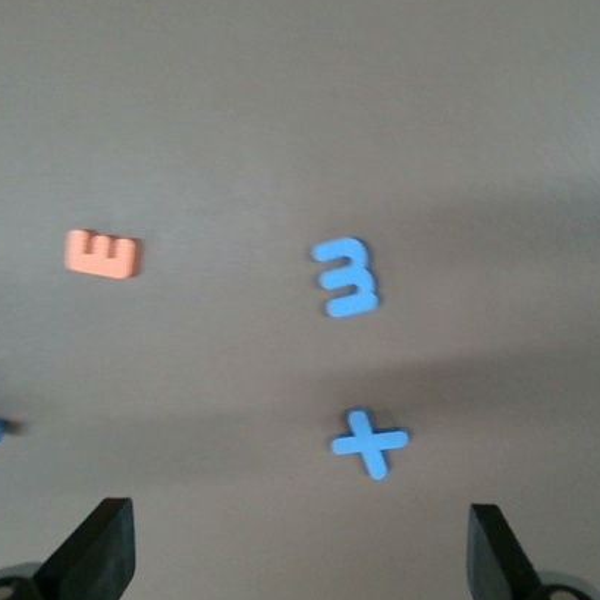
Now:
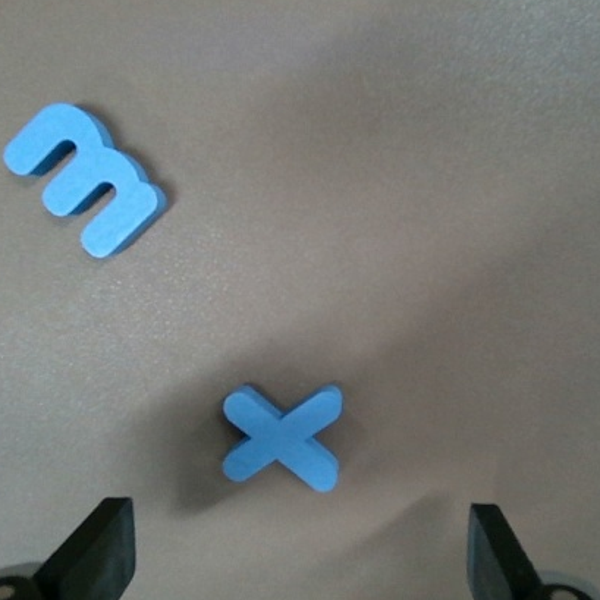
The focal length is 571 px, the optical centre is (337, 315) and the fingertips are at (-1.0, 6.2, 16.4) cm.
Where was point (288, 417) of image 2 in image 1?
[377, 434]
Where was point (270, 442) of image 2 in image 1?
[362, 442]
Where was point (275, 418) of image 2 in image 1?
[371, 432]
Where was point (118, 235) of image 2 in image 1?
[346, 311]
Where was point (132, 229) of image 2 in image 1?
[353, 312]
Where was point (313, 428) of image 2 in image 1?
[387, 446]
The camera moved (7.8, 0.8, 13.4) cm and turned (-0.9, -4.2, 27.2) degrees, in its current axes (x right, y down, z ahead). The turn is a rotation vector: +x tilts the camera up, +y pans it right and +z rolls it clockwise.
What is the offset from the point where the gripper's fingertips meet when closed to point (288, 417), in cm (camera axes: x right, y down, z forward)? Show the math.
Match in image 1: (377, 434)
Lens distortion: small
Corrected for the turn = (377, 434) rotated by (0.9, 4.2, -27.2) degrees = (466, 385)
Disparity in x = 466 - 288 = 178 px
Pixels from centre = 466 - 337 = 129 px
Depth = (focal length * move right - pixels from centre * move ahead) / disparity = (571 * 7.8 - 129 * 13.4) / 178 = (4453.8 - 1728.6) / 178 = 2725.2 / 178 = 15.3 cm
Right of the camera = (x - centre x) * depth / focal length = (288 - 337) * 15.3 / 571 = -1.3 cm
Down from the camera = (y - centre y) * depth / focal length = (417 - 315) * 15.3 / 571 = 2.7 cm
From the fingertips = (right, down, depth) - fingertips = (-1.3, 2.7, 15.3) - (-1.0, 6.2, 16.4) = (-0.3, -3.5, -1.1) cm
Is that point where the fingertips would close? no
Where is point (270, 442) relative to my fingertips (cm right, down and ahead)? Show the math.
Match in image 1: (362, 442)
Lens distortion: small
Corrected for the turn = (362, 442) rotated by (0.9, 4.2, -27.2) degrees = (456, 399)
Disparity in x = 456 - 270 = 186 px
Pixels from centre = 456 - 337 = 119 px
Depth = (focal length * move right - pixels from centre * move ahead) / disparity = (571 * 7.8 - 119 * 13.4) / 186 = (4453.8 - 1594.6) / 186 = 2859.2 / 186 = 15.4 cm
Right of the camera = (x - centre x) * depth / focal length = (270 - 337) * 15.4 / 571 = -1.8 cm
Down from the camera = (y - centre y) * depth / focal length = (442 - 315) * 15.4 / 571 = 3.4 cm
From the fingertips = (right, down, depth) - fingertips = (-1.8, 3.4, 15.4) - (-1.0, 6.2, 16.4) = (-0.8, -2.8, -1.0) cm
Is that point where the fingertips would close? no
